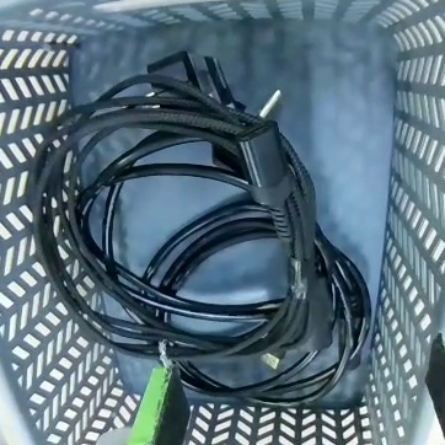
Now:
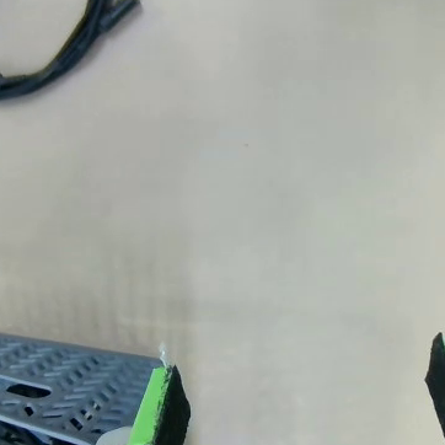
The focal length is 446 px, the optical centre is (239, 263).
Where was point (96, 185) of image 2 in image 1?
out of view
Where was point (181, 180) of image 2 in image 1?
out of view
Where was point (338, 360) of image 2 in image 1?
out of view
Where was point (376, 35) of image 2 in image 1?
out of view
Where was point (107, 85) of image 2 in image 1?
out of view
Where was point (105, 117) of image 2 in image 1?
out of view
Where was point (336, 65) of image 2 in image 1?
out of view
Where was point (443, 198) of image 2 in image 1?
out of view
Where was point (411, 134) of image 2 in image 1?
out of view
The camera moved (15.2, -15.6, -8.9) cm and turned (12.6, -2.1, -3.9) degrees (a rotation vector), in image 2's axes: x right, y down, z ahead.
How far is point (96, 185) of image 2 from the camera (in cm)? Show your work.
In image 1: out of view, so can't triangulate
Estimated depth ~ 31.3 cm
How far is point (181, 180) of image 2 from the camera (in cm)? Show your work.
In image 1: out of view, so can't triangulate
Estimated depth ~ 29.9 cm
